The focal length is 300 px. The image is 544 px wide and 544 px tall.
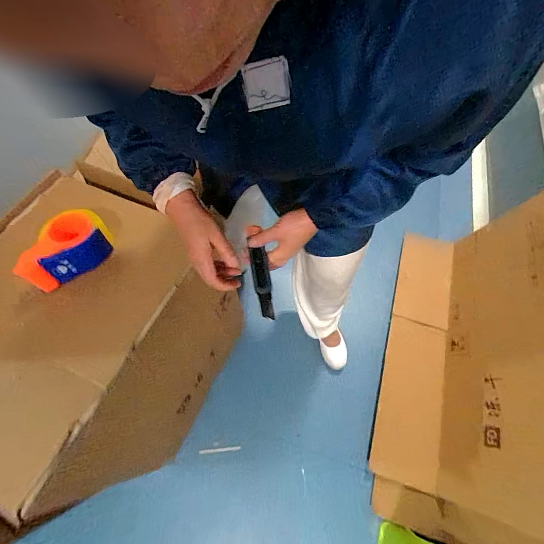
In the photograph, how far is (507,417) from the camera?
817mm

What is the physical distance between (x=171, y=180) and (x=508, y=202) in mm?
1263

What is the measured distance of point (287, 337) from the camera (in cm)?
116.4

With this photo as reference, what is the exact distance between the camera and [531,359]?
817 mm

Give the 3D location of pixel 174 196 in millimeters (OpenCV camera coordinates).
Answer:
(-142, -110, 438)

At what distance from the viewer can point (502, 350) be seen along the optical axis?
0.912m

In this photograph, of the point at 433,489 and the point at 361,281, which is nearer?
the point at 433,489

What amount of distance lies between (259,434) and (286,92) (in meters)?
1.089

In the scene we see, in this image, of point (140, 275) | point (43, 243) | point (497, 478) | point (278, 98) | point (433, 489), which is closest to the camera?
point (278, 98)

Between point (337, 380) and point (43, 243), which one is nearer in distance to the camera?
point (43, 243)

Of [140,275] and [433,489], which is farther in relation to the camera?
[433,489]

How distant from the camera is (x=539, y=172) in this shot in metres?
1.045

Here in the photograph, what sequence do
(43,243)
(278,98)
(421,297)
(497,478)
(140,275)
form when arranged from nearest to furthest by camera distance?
(278,98)
(43,243)
(140,275)
(497,478)
(421,297)

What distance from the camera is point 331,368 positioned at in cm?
109.4

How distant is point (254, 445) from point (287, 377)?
25.1cm

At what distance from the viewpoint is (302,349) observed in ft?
3.775

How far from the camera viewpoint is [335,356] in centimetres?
107.4

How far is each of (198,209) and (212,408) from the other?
2.779 ft

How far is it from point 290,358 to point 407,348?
44.5 centimetres

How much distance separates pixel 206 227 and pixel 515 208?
1189 millimetres

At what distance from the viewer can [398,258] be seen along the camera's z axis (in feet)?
4.241

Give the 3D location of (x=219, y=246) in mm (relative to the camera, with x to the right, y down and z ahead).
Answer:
(-77, -38, 439)

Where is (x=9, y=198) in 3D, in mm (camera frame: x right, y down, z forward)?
(-708, -198, 818)
